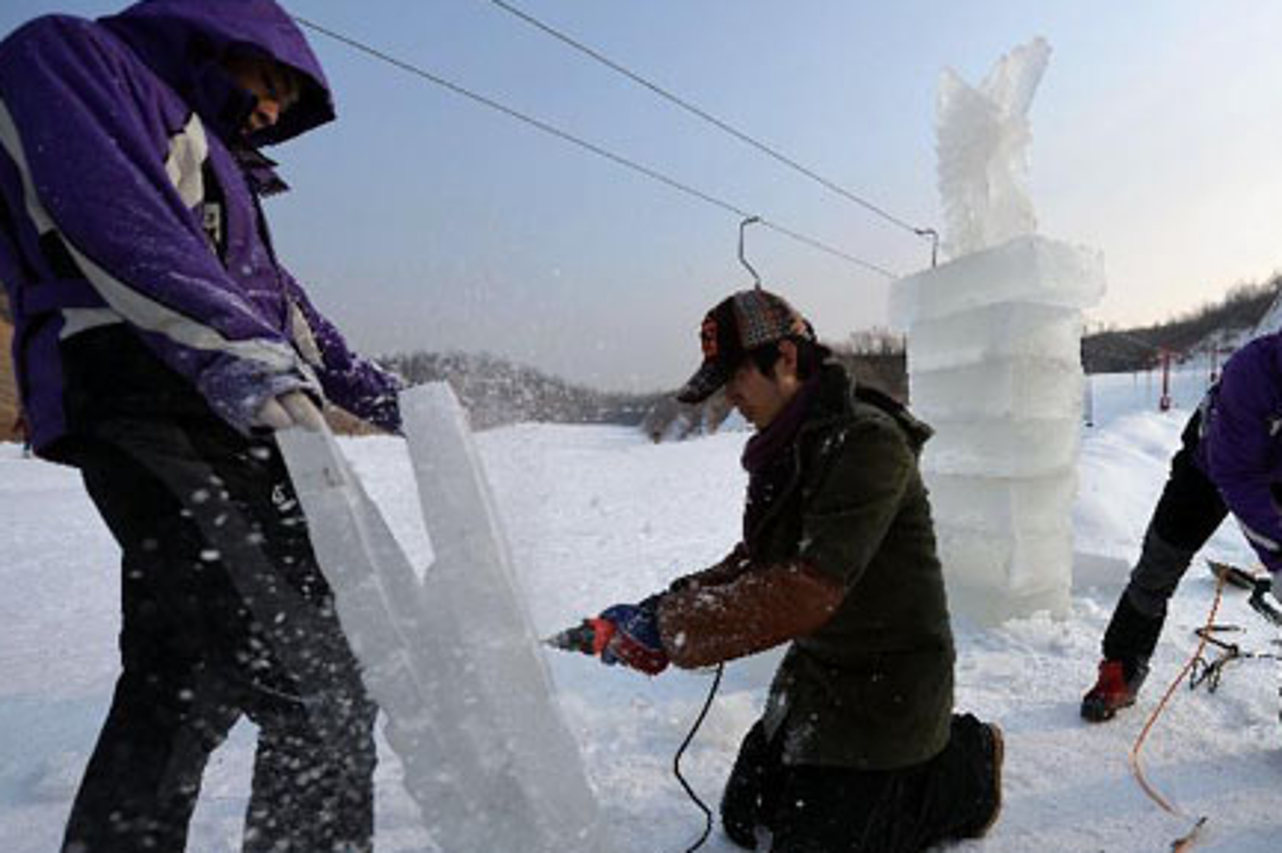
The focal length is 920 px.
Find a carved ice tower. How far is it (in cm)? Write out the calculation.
Location: (999, 353)
Endpoints: (993, 69), (1005, 614)
Span in the image = √((1005 − 993)² + (614 − 69)²) = 545 px
Real span ≈ 202.5 cm
Distance = focal length × real span / span in the image = 920 × 202.5 / 545 = 341.8 cm
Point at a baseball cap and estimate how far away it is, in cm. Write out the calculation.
Location: (741, 339)
Endpoints: (676, 392), (783, 300)
Span in the image = √((783 − 676)² + (392 − 300)²) = 141 px
Real span ≈ 25.4 cm
Distance = focal length × real span / span in the image = 920 × 25.4 / 141 = 165.7 cm
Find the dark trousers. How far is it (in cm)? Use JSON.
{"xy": [196, 685], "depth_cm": 135.8}
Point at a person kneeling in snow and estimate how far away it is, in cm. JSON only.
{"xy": [836, 617], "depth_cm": 173.8}
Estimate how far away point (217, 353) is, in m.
1.248
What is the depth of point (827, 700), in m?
1.750
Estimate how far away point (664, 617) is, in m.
1.548
